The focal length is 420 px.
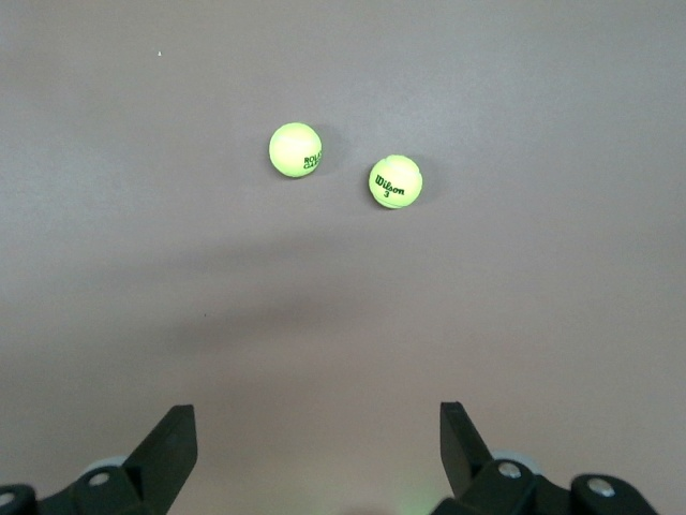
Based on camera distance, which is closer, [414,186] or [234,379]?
[414,186]

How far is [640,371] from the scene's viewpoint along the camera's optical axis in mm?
636

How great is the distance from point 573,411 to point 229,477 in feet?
1.840

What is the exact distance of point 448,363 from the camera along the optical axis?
0.632 metres

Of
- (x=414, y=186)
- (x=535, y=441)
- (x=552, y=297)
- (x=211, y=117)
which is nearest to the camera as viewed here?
(x=414, y=186)

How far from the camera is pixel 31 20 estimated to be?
0.534m

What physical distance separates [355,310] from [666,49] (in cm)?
54.4

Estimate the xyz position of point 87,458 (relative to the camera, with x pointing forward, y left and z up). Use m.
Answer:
(0.659, 0.414, -0.320)

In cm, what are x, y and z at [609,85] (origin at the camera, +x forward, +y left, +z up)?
(55.2, -35.5, 23.4)

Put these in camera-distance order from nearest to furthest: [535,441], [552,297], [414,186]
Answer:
1. [414,186]
2. [552,297]
3. [535,441]

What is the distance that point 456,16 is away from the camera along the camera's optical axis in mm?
535

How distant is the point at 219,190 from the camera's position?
57.8cm

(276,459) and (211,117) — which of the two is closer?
(211,117)

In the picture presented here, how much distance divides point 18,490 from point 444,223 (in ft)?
1.799

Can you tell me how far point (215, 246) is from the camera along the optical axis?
594mm

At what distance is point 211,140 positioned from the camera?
56.4 centimetres

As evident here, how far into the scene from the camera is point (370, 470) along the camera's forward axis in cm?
66.8

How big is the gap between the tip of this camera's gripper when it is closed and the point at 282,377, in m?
0.493

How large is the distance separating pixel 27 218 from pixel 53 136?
0.404ft

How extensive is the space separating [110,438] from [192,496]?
0.162 metres

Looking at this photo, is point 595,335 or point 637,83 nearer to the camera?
point 637,83

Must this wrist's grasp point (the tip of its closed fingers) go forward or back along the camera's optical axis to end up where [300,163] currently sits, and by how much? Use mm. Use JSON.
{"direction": "forward", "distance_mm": 352}

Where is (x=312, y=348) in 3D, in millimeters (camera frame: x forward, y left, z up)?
(626, 50, -134)

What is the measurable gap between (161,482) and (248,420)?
0.568m

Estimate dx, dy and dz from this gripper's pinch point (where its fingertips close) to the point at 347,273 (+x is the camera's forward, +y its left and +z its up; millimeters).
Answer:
(440, -14, 40)

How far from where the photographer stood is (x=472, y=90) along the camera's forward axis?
1.815ft

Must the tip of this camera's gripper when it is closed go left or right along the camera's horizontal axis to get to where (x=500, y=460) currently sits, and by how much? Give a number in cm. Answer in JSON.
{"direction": "right", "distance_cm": 5.3}
